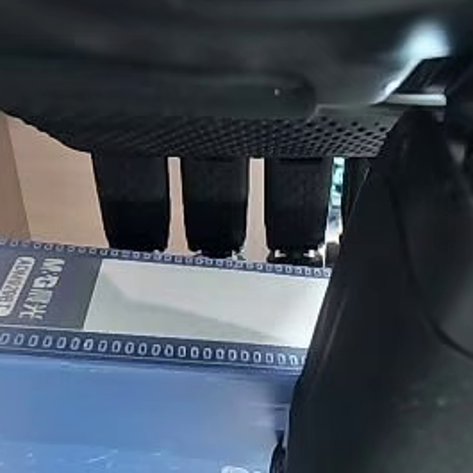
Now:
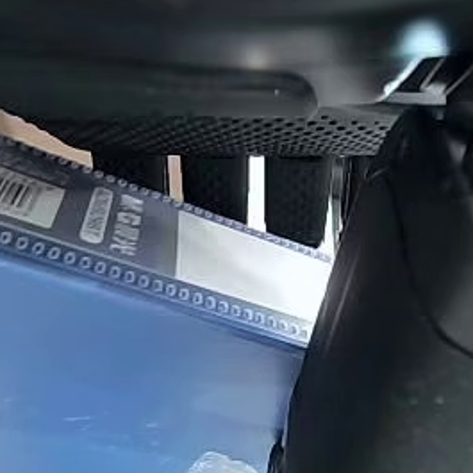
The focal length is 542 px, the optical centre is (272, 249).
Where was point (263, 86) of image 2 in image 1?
on the gripper
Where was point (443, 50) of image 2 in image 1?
on the gripper
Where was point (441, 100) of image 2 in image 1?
on the gripper
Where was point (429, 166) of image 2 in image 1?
on the gripper
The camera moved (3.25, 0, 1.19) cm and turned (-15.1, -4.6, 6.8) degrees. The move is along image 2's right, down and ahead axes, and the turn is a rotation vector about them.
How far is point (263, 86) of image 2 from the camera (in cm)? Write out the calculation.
Match in image 1: it moves with the camera, so can't triangulate
Estimated depth ~ 6.0 cm
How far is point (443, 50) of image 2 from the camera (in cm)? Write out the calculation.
Match in image 1: it moves with the camera, so can't triangulate
Estimated depth ~ 5.4 cm
